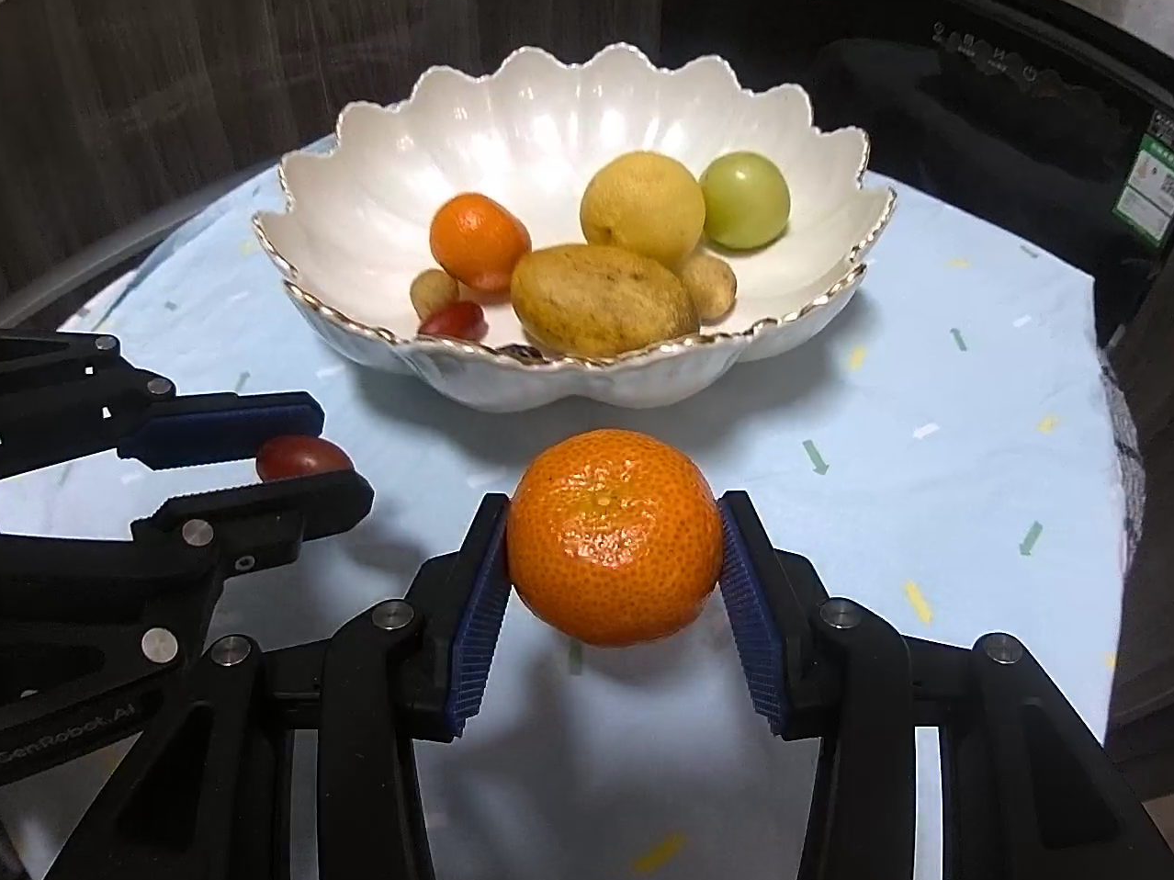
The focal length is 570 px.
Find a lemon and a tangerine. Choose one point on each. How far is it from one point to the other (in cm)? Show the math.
Lemon: at (643, 204), depth ≈ 22.5 cm
Tangerine: at (613, 514), depth ≈ 9.8 cm
Difference in the image plane ≈ 9.1 cm
Depth difference = 22.5 − 9.8 = 12.7 cm
Distance = √(difference in the image plane² + depth difference²) = √(9.1² + 12.7²) = 15.6 cm
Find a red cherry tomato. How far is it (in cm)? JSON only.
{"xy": [286, 456], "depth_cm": 12.4}
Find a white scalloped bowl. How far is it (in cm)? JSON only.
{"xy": [525, 133], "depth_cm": 33.2}
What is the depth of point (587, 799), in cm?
11.7
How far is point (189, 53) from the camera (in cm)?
37.3
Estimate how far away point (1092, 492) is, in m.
0.164
